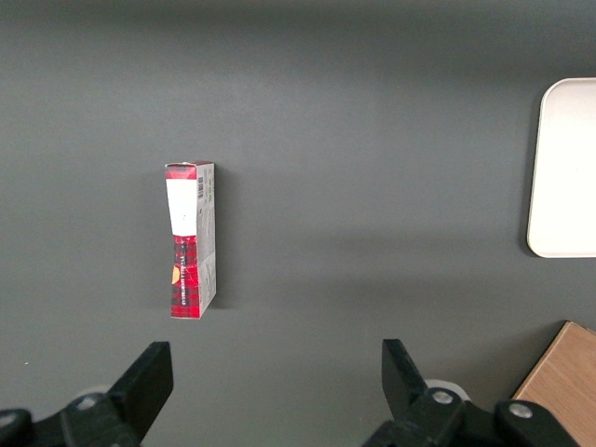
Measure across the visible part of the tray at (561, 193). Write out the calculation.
Real size ≈ 26.2 cm
Edge pixels: (561, 80), (561, 257)
Size in the image = 257 - 80 = 177 px
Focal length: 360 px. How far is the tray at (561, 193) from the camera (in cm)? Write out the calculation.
Depth = focal length · real size / size in the image = 360 · 26.2 / 177 = 53.3 cm
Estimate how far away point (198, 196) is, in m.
0.45
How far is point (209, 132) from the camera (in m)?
0.52
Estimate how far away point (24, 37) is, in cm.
49.7
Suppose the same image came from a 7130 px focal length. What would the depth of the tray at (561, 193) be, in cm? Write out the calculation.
Depth = focal length · real size / size in the image = 7130 · 26.2 / 177 = 1055.4 cm
